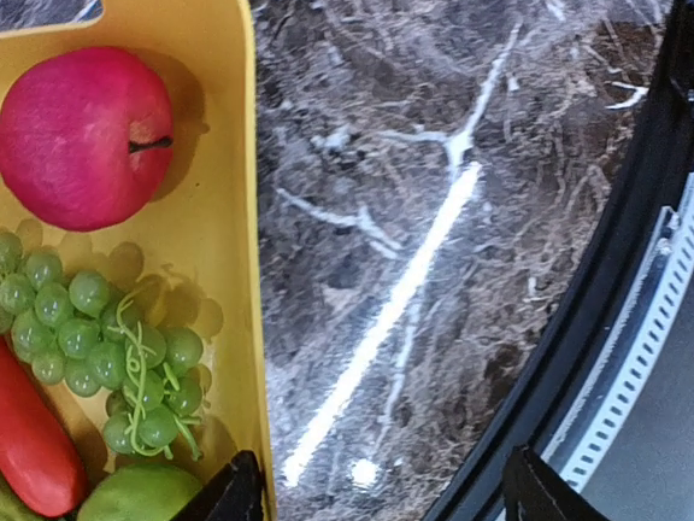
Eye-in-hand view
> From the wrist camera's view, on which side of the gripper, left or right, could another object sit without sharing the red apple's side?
Right.
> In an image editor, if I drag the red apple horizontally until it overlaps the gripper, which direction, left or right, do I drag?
Right.
